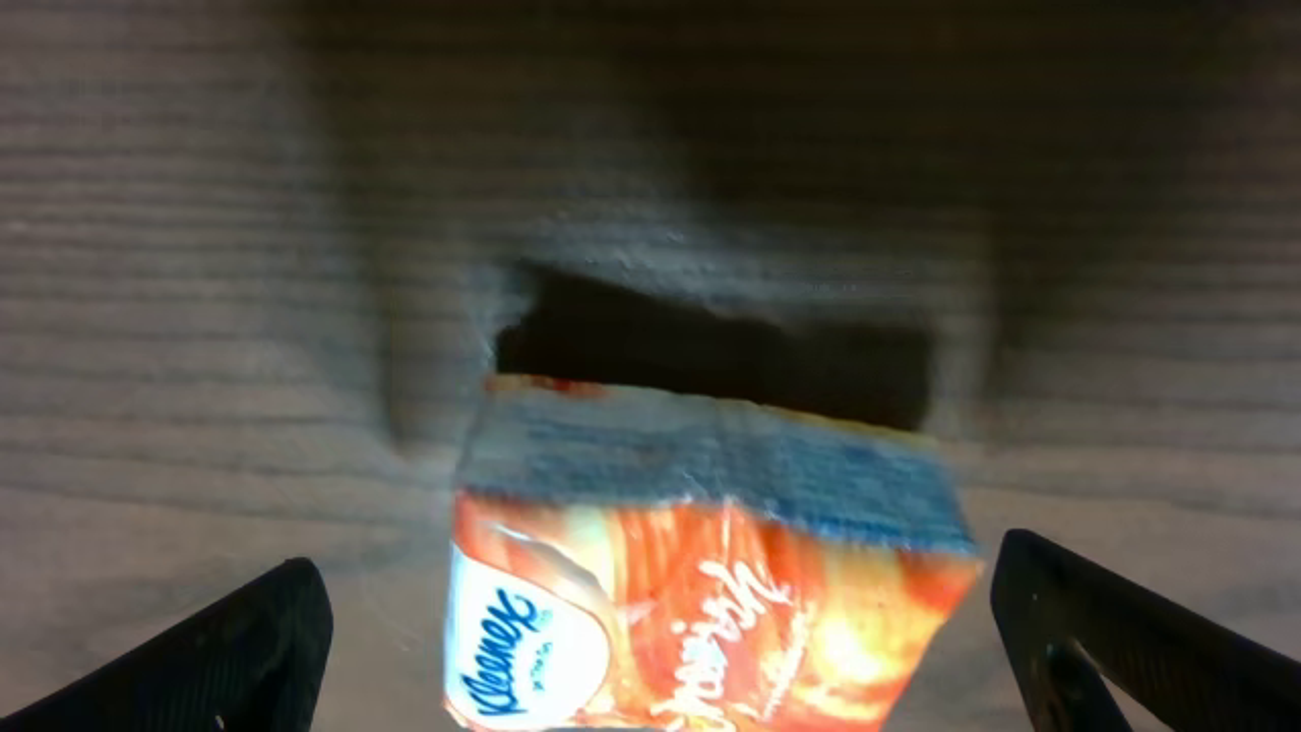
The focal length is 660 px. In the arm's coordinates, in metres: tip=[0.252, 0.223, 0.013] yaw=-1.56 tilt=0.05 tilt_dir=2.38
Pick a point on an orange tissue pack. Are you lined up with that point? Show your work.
Orange tissue pack: pixel (700, 570)
Where the gripper would land: (643, 605)
Error right in the image ≈ 0.007 m
Error up in the image ≈ 0.012 m
Image right, in the arm's axes = (cos(yaw), sin(yaw)) = (cos(-1.56), sin(-1.56)) = (0.011, -1.000)
Image up, in the arm's axes = (-sin(yaw), cos(yaw)) = (1.000, 0.011)
Move = error right * image right + error up * image up = 0.007 * (0.011, -1.000) + 0.012 * (1.000, 0.011) = (0.012, -0.007) m
New position = tip + move = (0.252, 0.223) + (0.012, -0.007) = (0.264, 0.216) m
Distance to move = sqrt(0.012^2 + (-0.007)^2) = 0.014 m
Lined up (within 0.02 m)? 0.014 < 0.02, so yes
